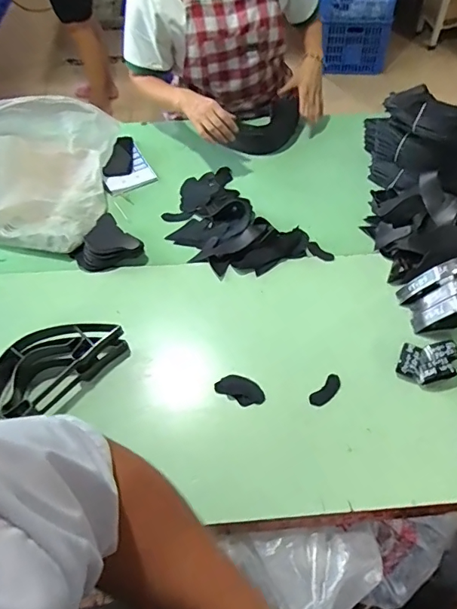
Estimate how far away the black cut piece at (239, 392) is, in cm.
83.3
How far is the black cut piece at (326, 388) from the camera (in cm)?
84.0
